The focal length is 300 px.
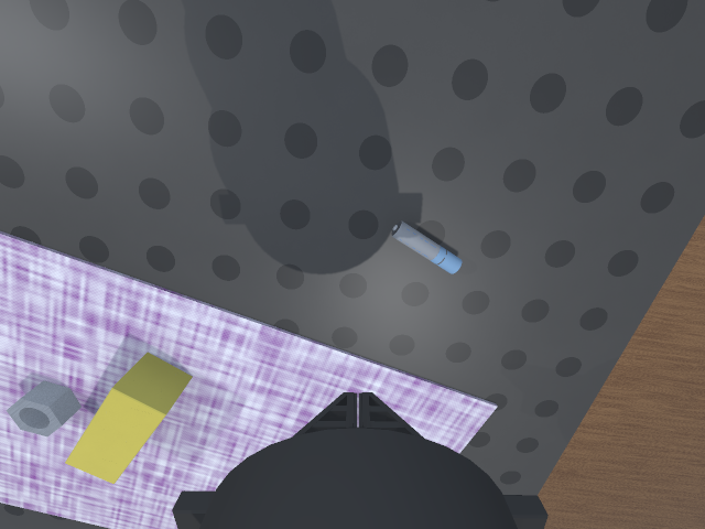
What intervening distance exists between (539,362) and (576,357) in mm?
25

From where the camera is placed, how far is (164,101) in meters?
0.155

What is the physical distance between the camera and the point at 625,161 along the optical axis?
0.164 meters

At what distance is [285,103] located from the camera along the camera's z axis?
0.508 feet

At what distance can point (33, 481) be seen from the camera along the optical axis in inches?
10.49

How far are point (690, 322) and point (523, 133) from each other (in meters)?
1.619

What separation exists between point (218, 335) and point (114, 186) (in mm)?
108

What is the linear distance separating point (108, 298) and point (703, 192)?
1.179 feet

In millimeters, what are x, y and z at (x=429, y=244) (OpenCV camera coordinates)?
(43, -12, 173)

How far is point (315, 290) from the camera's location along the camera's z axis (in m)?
0.195

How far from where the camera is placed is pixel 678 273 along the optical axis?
1104mm

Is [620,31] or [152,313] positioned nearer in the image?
[620,31]

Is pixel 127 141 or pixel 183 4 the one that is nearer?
pixel 183 4

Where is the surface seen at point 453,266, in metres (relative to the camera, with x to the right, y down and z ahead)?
(0.058, 0.001, 0.176)

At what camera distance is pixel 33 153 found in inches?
6.52

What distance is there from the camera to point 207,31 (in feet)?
0.472

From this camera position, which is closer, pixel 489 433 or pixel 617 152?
pixel 617 152
